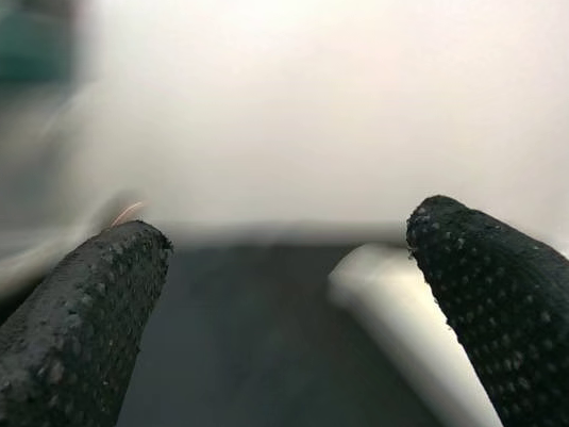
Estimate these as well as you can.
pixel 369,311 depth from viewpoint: 18 inches
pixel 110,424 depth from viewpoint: 3 inches
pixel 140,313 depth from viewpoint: 3 inches
